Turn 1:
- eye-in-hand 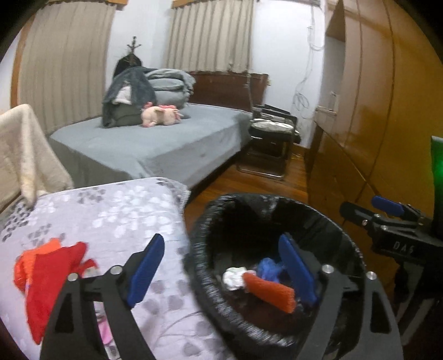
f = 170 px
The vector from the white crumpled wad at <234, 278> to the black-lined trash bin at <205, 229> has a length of 0.167 m.
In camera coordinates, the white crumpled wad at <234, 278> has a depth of 0.343 m.
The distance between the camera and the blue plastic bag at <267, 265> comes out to 0.364 m.
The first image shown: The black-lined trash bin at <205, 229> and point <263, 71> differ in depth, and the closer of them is the black-lined trash bin at <205, 229>.
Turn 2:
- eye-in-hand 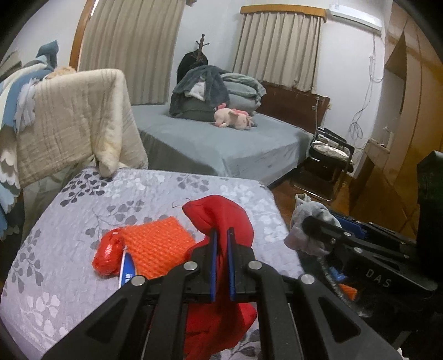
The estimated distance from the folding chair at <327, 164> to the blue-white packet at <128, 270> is 1.616 m.
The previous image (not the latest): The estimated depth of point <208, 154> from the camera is 1.146 m.
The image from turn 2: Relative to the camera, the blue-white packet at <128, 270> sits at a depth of 0.182 m.
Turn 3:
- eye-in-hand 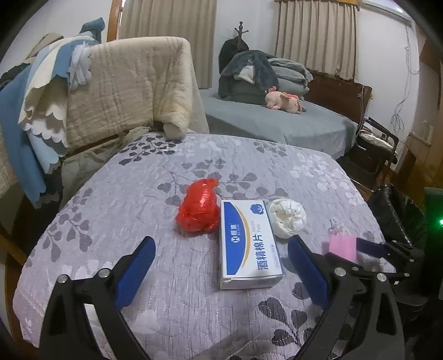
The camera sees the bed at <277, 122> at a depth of 0.778 m.
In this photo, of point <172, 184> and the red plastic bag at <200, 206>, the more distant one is point <172, 184>.
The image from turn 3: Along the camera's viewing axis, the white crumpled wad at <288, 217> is 0.185 m out.
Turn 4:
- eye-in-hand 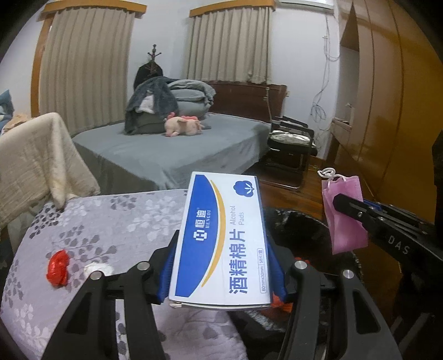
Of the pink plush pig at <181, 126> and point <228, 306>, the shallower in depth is point <228, 306>.
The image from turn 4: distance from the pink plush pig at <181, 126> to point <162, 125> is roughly 0.260 m
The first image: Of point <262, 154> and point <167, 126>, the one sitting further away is point <262, 154>.
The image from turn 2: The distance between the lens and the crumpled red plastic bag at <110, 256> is 0.181 m.
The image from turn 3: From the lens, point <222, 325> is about 0.117 m away.
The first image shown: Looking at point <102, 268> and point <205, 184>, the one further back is point <205, 184>.
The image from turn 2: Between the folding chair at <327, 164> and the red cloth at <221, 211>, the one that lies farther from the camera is the folding chair.
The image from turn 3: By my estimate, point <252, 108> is 1.027 m from the camera.
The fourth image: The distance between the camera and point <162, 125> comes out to 1.350 m.
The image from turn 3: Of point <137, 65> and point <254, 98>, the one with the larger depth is point <254, 98>.
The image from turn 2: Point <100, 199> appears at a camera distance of 0.319 m.
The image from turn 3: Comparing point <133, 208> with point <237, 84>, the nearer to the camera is point <133, 208>.
